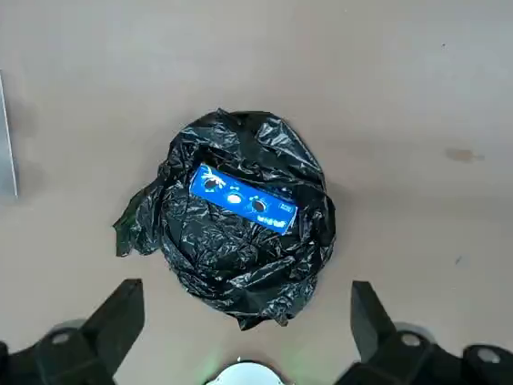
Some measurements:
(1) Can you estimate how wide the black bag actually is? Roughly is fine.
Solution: Roughly 0.33 m.
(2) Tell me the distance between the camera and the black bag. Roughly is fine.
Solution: Roughly 0.66 m.
